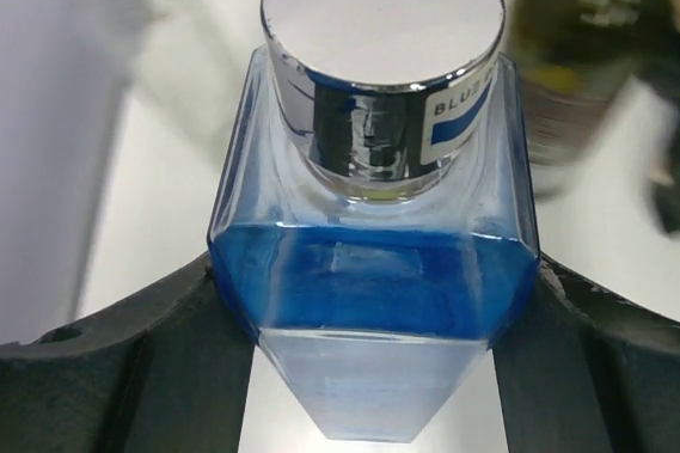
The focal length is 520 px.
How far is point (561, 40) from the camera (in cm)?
21.9
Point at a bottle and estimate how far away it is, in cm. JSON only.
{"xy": [374, 234], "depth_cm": 8.5}
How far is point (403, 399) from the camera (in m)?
0.144
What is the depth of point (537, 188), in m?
0.348
